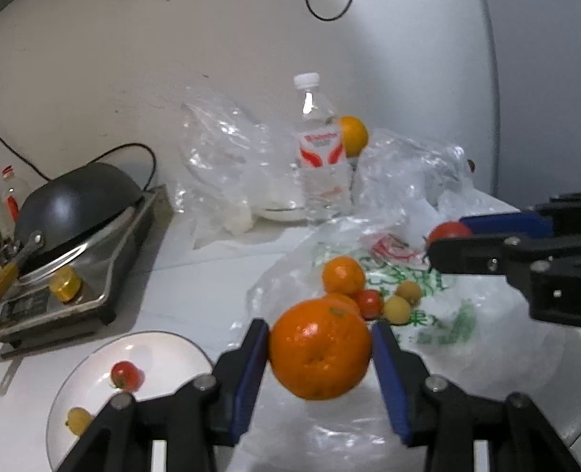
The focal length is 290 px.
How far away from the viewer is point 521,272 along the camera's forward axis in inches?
3.14

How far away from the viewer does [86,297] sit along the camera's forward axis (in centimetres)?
25.5

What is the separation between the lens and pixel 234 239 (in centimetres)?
46.5

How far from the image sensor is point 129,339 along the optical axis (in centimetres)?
23.6

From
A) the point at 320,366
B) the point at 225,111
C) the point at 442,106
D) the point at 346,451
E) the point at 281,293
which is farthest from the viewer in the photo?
the point at 442,106

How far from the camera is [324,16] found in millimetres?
546

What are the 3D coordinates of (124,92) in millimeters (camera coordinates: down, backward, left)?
(-338, -536, 391)

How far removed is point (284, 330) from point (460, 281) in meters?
0.236

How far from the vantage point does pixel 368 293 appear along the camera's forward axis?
0.251 metres

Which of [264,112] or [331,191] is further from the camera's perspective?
[264,112]

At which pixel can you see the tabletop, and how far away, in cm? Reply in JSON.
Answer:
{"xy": [188, 277], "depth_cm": 38.6}

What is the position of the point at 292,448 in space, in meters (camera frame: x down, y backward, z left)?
(0.138, -0.153, 0.002)

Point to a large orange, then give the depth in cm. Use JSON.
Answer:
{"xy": [320, 355], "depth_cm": 10.0}

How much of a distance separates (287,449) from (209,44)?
2.337 feet

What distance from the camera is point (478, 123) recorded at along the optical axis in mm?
716

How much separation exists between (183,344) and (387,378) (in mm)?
192

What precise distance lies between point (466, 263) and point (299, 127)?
272 millimetres

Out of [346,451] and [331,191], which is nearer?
[346,451]

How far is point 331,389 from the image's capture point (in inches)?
3.92
